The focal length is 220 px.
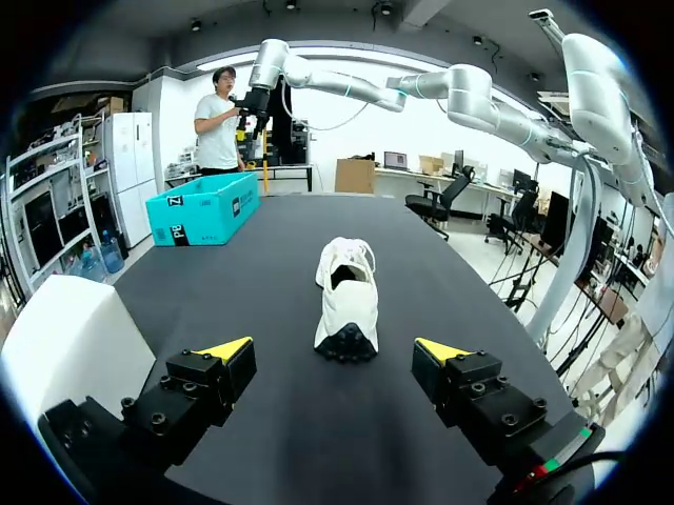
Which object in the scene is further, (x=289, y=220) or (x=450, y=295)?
(x=289, y=220)

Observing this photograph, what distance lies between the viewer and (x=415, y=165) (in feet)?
10.473

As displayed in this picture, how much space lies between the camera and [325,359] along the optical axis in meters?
0.291

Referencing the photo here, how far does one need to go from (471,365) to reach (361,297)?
192mm

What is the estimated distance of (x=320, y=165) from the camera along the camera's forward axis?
3148mm

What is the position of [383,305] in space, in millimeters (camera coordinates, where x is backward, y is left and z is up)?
(-397, -90, -88)

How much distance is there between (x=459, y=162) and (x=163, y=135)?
15.041 feet

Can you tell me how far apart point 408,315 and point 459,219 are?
4.041 m

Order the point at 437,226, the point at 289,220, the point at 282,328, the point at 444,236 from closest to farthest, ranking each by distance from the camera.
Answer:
1. the point at 282,328
2. the point at 289,220
3. the point at 444,236
4. the point at 437,226

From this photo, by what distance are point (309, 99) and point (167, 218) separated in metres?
3.045

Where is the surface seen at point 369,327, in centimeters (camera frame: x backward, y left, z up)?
(-26.7, -4.3, -8.8)

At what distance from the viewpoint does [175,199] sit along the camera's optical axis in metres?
0.498

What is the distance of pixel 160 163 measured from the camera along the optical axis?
7.830 ft

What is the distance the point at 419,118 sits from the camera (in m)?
2.812

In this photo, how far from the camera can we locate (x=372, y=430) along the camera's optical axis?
0.196 metres

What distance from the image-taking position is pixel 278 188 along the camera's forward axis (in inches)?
132.12

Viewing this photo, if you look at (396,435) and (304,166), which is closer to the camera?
(396,435)

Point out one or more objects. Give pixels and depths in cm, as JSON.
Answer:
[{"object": "sneaker", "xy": [348, 296], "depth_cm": 25.5}]
